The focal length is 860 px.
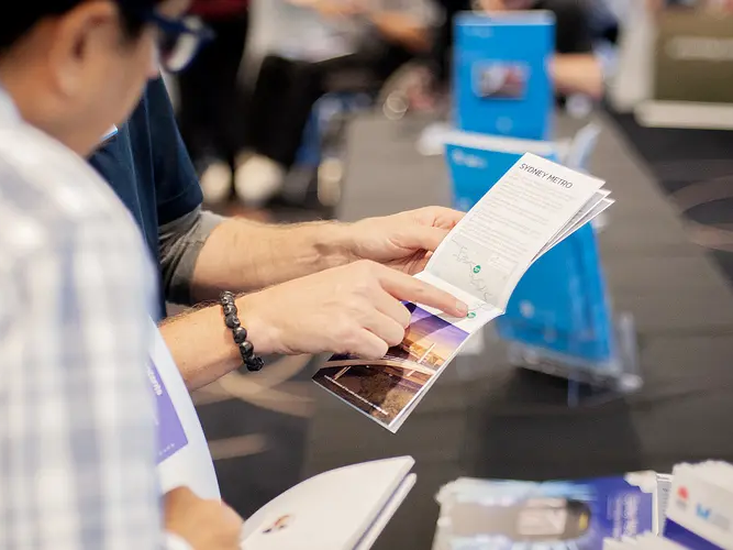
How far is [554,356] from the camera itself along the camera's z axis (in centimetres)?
133

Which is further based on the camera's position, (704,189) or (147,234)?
(704,189)

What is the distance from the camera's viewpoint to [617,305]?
1.50m

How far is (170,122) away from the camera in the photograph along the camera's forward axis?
1.15 m

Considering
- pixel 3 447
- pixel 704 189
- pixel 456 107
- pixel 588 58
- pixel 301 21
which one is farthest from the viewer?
pixel 301 21

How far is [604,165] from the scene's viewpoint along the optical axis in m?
2.24

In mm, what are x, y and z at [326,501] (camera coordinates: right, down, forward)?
(-38, 217, 827)

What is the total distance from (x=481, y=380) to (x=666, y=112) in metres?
3.70

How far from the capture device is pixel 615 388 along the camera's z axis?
125cm

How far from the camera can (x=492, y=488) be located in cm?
93

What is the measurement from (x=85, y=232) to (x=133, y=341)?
0.06 metres

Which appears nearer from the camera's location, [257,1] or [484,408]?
[484,408]

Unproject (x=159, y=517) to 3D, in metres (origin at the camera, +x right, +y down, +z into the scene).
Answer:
(-0.12, 0.14, 0.48)

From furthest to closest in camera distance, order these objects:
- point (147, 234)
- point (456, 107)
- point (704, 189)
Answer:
1. point (704, 189)
2. point (456, 107)
3. point (147, 234)

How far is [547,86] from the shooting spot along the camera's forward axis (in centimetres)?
210

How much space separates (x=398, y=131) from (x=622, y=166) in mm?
736

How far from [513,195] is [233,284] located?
0.44 m

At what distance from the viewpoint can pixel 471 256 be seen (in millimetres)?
941

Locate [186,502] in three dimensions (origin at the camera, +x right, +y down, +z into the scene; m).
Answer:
(-0.13, 0.17, 0.64)

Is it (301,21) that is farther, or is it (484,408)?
(301,21)

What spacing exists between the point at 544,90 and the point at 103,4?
68.0 inches

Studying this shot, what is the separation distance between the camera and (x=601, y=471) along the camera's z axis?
1.06 meters

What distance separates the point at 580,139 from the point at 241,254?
2.16ft
